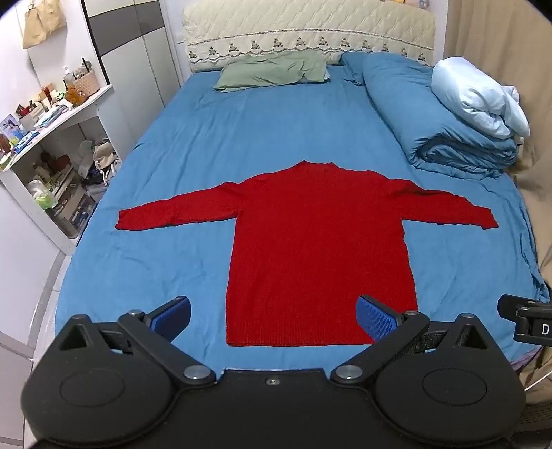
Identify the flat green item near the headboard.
It is a pillow.
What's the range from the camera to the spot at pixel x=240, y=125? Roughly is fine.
Somewhere near 977 millimeters.
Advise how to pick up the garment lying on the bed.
Pinch the fabric gently and lift slowly.
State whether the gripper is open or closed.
The gripper is open.
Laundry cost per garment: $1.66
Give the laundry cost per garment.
$1.66
